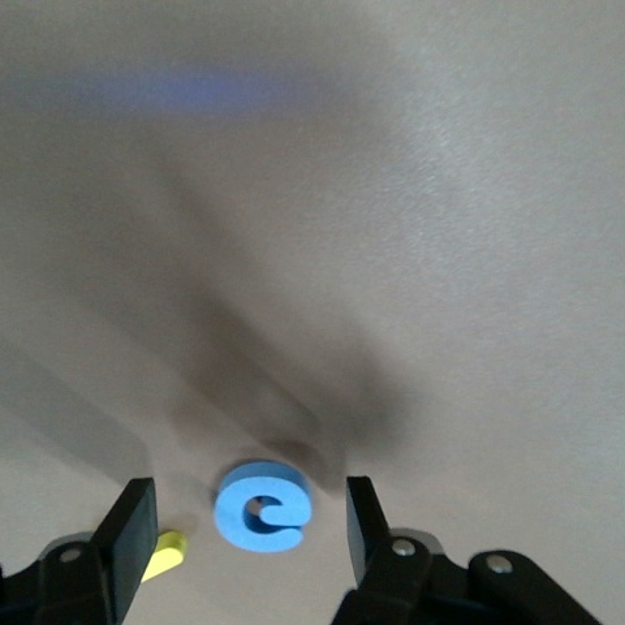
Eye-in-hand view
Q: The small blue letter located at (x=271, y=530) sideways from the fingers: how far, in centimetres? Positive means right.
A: 0.7
